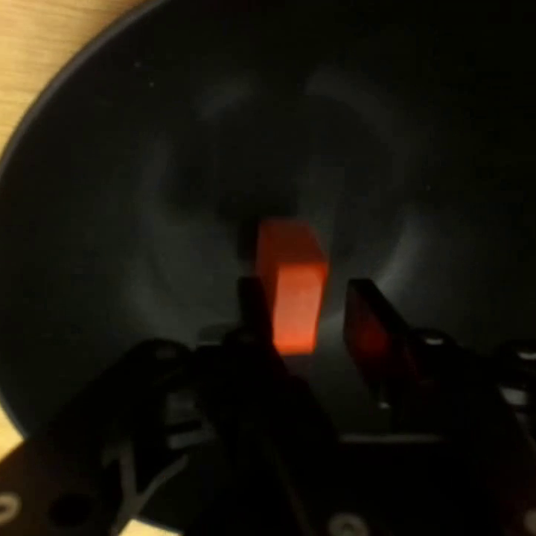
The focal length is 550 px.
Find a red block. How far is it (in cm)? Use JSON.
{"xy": [296, 297], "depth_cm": 15.8}
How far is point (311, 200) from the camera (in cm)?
18.9
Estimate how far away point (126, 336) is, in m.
0.19
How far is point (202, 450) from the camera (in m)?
0.19
